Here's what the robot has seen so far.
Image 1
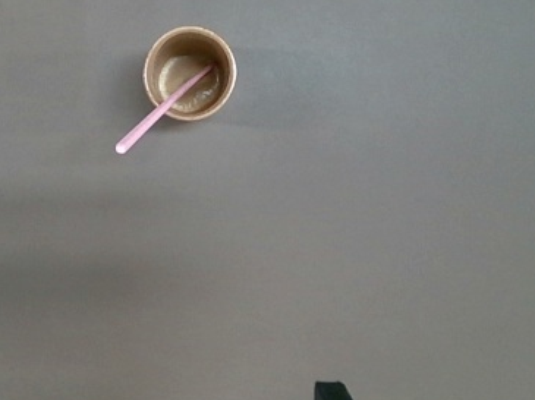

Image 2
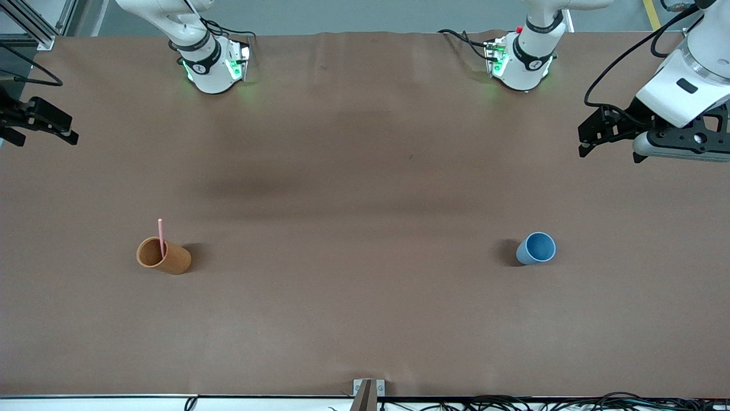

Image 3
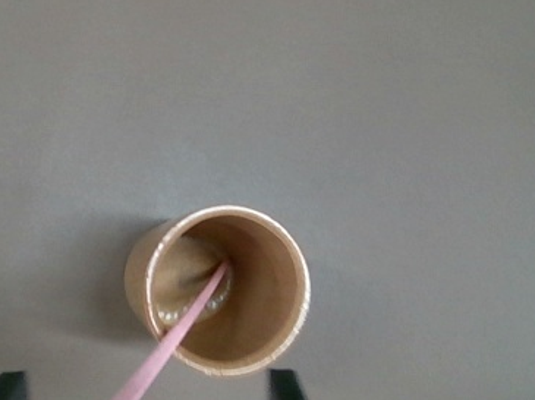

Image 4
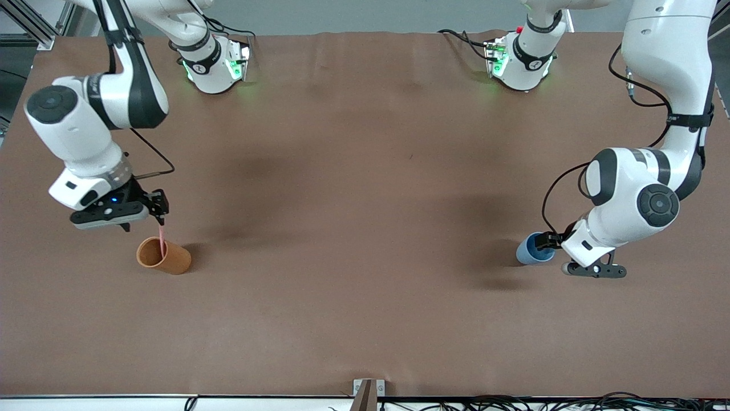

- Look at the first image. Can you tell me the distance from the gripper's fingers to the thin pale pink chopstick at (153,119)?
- 0.347 m
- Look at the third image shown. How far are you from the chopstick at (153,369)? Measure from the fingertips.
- 0.060 m
